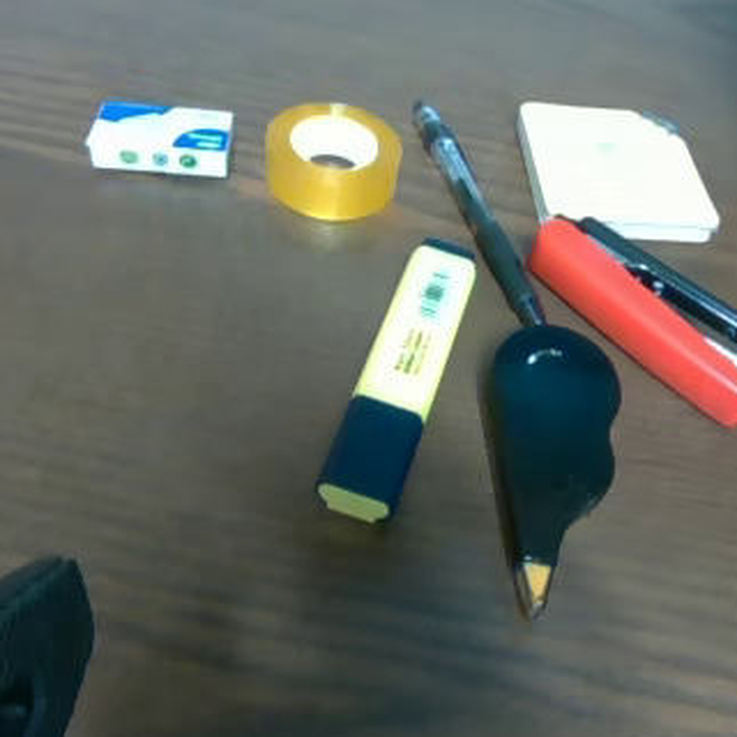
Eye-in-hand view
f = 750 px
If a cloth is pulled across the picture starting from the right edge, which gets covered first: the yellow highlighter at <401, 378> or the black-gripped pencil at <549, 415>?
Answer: the black-gripped pencil
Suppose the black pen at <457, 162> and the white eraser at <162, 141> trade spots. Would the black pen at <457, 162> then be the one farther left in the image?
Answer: yes
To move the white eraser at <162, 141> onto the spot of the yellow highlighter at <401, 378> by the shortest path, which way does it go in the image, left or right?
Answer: right
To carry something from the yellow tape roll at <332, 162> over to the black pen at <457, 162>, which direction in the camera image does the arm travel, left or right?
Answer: right
